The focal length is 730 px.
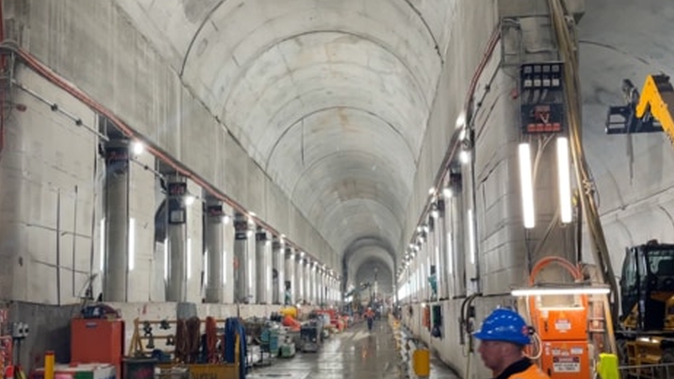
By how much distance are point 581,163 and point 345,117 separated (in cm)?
2356

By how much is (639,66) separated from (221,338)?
1160 cm

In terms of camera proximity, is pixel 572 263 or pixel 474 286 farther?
pixel 474 286

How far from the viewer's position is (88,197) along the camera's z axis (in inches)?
561

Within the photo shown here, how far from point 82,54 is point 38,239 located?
414 centimetres

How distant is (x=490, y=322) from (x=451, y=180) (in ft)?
49.8

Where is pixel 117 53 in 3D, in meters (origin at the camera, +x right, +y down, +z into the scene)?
(-4.88, -3.03, 15.95)

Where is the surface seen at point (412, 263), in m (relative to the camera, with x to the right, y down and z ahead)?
(4.26, 4.22, 41.98)

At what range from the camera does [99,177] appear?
15883 mm

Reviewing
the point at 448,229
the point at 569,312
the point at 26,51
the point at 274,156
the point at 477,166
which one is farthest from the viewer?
the point at 274,156

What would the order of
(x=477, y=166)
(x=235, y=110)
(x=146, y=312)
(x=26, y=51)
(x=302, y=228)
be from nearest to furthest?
(x=26, y=51) → (x=477, y=166) → (x=146, y=312) → (x=235, y=110) → (x=302, y=228)

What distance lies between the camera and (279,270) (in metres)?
37.1

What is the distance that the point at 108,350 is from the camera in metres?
12.2

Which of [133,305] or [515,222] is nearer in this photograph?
[515,222]

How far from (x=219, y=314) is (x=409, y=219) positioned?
1911 centimetres

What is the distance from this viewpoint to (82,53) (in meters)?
14.2

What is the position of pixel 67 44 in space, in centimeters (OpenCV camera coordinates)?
(-513, -277, 1361)

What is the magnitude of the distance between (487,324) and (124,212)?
1400 centimetres

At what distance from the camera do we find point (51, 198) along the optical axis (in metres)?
12.7

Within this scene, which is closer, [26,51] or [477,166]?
[26,51]

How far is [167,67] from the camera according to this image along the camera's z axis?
19.3 m

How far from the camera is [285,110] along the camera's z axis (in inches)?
1183

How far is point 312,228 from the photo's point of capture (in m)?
52.4
